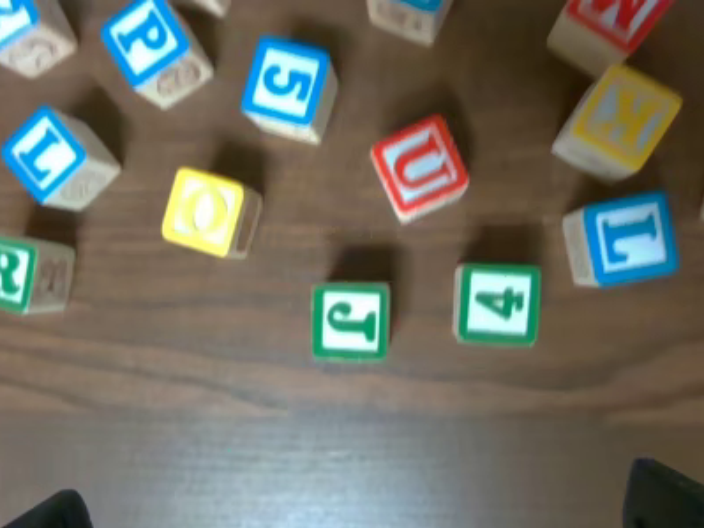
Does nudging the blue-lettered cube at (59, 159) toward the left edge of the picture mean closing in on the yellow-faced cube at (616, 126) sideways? no
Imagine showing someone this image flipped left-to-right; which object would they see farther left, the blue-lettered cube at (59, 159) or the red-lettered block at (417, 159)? the red-lettered block
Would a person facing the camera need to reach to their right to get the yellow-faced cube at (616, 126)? no
